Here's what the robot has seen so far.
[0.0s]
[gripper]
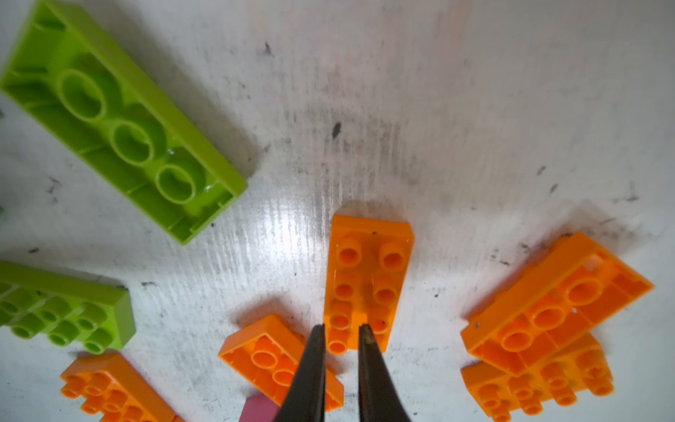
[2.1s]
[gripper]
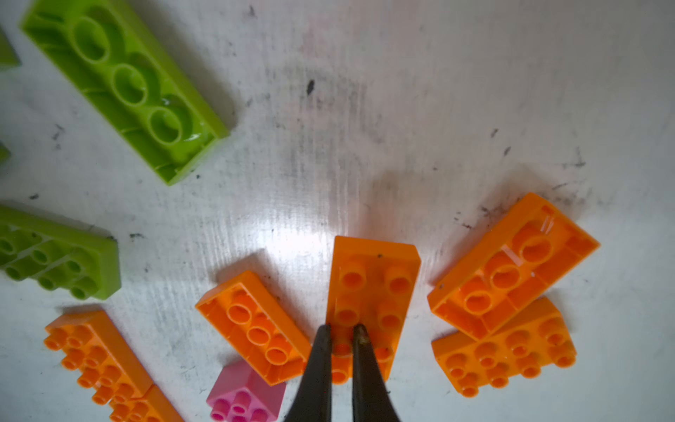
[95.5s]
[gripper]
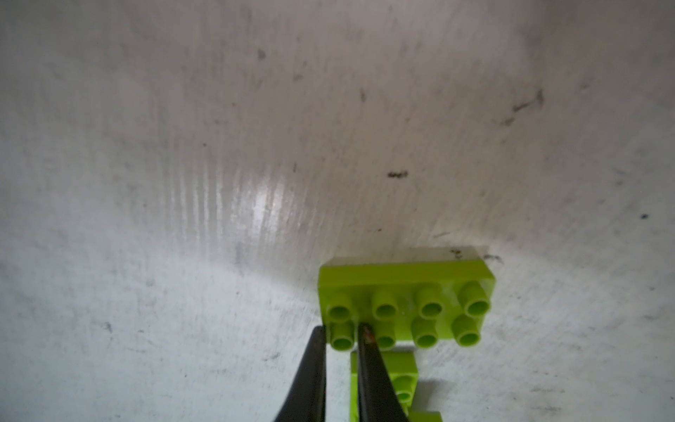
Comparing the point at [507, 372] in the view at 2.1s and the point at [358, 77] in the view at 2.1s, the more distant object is the point at [507, 372] in the view at 2.1s.
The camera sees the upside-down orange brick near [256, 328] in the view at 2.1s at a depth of 13 cm.
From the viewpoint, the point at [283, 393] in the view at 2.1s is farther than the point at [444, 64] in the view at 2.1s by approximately 6 cm.
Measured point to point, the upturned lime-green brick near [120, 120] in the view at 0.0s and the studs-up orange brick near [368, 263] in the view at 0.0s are 9 cm apart.
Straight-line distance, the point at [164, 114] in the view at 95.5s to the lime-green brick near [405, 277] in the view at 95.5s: 9 cm.
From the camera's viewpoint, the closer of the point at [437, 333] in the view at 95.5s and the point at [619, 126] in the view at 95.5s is the point at [619, 126] in the view at 95.5s.
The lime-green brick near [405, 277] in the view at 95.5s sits 9 cm from the camera.
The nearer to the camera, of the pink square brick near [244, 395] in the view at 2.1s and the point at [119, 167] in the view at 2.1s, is the point at [119, 167] in the view at 2.1s.
